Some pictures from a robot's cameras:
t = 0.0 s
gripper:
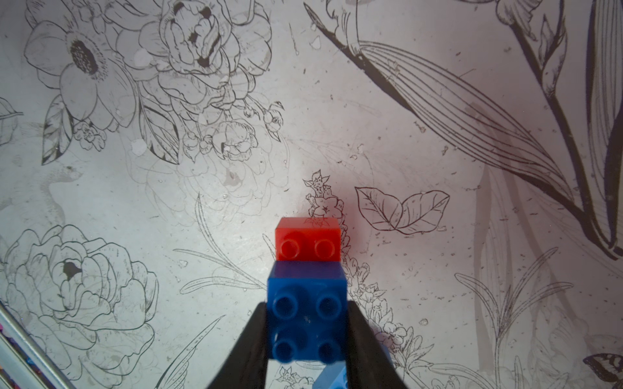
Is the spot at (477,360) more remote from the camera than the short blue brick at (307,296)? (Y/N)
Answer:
Y.
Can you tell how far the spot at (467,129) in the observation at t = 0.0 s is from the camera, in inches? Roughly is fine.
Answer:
6
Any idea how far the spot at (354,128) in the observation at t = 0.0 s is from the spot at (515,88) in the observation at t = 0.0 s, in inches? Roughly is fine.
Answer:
4
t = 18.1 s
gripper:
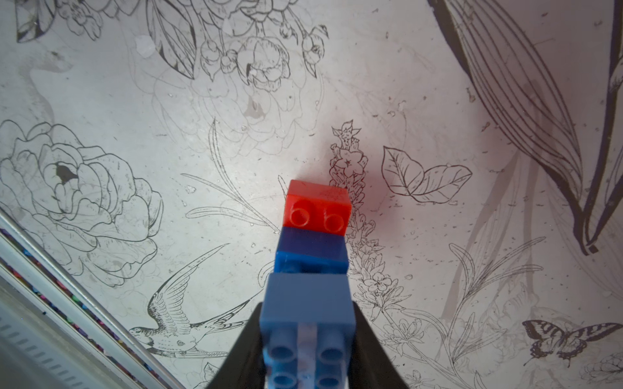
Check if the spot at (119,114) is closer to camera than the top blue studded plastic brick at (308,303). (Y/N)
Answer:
N.
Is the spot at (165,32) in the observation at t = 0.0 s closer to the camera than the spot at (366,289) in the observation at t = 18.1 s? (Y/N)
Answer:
Y.
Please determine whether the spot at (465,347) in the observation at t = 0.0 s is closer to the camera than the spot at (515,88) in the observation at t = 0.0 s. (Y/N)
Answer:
N.
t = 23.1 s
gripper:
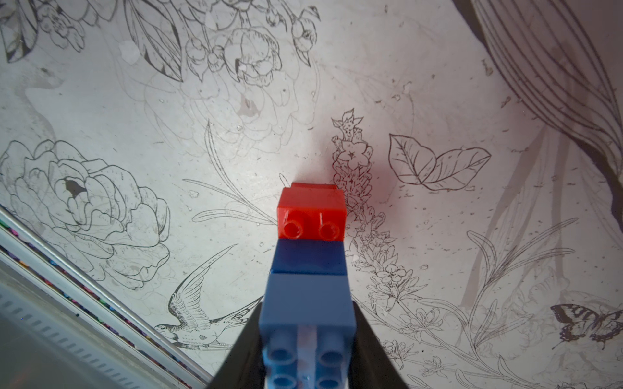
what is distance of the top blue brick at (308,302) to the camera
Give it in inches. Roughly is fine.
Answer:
3
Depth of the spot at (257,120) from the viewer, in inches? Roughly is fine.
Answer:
5
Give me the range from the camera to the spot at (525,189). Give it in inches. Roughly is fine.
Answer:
6
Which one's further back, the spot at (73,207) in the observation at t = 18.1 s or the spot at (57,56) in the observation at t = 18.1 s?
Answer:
spot at (73,207) in the observation at t = 18.1 s
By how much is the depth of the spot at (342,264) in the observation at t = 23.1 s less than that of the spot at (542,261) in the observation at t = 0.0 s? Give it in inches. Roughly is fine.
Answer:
3
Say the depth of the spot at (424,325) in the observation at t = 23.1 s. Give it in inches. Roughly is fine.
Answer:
8
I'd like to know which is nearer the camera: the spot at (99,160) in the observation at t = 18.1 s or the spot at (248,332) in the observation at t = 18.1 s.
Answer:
spot at (248,332) in the observation at t = 18.1 s
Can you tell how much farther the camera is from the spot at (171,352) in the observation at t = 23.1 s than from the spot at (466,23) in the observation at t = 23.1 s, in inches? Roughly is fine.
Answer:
6
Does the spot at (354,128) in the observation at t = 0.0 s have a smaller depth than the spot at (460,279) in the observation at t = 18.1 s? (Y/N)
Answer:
Y.
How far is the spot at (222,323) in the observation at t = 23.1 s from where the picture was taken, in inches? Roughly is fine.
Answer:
9
